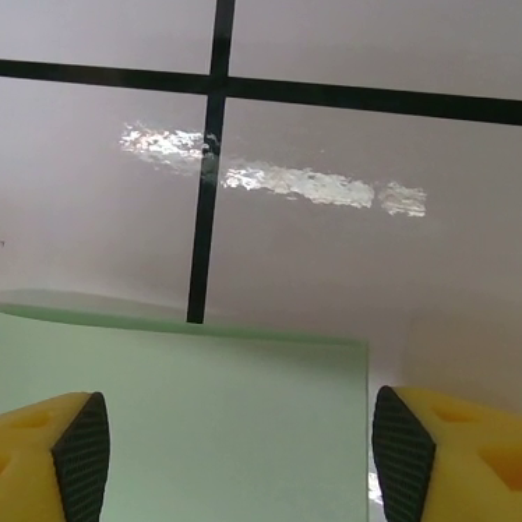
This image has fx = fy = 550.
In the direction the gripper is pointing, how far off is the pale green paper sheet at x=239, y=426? 0.6 inches
